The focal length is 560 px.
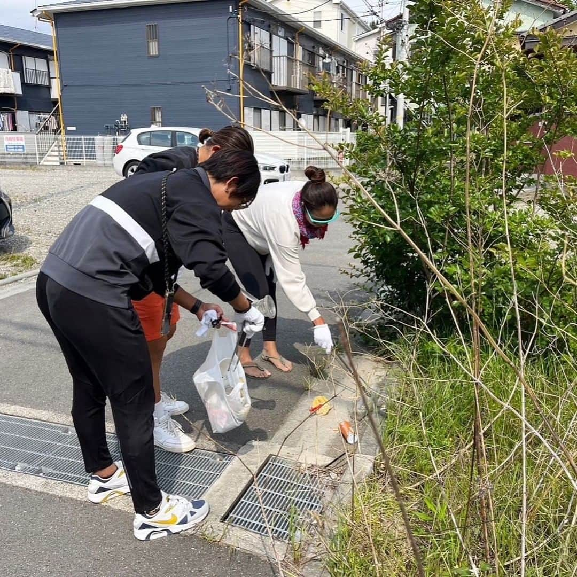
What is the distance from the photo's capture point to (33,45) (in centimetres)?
3033

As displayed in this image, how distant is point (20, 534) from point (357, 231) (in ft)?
9.32

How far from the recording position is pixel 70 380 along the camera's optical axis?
3961 mm

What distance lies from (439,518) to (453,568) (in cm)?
24

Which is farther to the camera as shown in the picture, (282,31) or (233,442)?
(282,31)

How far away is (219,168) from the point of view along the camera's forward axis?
2.29 m

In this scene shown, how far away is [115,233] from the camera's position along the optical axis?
7.07 ft

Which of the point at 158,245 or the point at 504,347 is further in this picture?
the point at 504,347

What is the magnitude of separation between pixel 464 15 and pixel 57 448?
326cm

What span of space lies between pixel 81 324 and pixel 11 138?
23852 millimetres

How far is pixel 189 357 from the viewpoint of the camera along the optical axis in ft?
14.5

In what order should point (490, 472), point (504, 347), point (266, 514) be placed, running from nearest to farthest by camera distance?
point (490, 472)
point (266, 514)
point (504, 347)

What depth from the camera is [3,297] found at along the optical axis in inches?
231

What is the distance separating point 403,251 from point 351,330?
1.06m

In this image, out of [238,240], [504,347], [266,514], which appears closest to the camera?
[266,514]

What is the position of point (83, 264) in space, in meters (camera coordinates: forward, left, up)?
(2.13, 0.78, 0.09)

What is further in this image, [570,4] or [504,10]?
[570,4]

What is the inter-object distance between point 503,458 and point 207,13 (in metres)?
23.7

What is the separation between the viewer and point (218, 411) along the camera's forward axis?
279 cm

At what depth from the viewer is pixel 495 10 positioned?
6.80 feet

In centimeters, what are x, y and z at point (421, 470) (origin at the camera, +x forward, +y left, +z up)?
(264, -63, -85)

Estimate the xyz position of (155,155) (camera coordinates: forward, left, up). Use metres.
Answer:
(3.07, 0.73, 0.73)

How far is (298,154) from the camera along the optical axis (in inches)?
852
